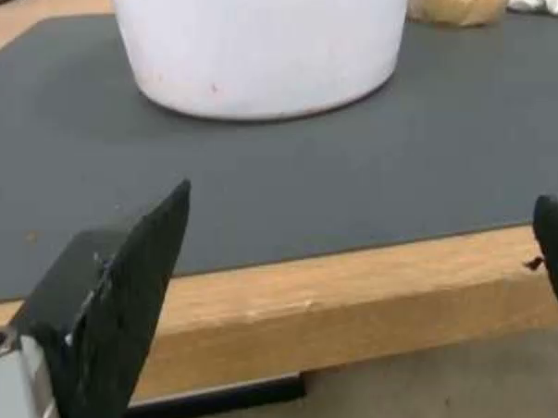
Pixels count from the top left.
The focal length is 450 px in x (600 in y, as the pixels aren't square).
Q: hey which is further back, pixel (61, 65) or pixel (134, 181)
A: Pixel (61, 65)
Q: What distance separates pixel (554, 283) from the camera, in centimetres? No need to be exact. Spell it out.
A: Eleven centimetres
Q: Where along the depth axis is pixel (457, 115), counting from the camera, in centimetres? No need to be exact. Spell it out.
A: Twenty-five centimetres
